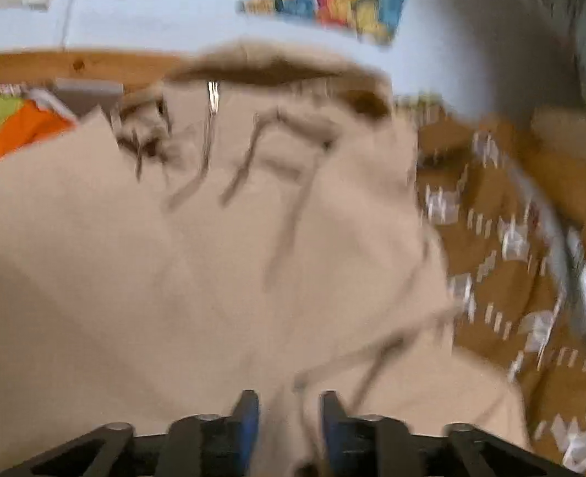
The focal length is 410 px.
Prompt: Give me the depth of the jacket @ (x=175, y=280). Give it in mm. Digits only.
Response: 276

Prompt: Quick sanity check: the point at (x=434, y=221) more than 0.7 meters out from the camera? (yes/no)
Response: No.

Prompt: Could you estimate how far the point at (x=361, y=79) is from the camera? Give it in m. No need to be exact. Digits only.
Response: 0.46

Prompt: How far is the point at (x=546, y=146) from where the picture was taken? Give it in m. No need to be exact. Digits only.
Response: 0.47

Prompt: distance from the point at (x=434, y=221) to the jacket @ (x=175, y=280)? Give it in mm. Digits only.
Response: 209

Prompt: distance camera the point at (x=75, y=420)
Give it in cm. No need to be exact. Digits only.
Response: 16

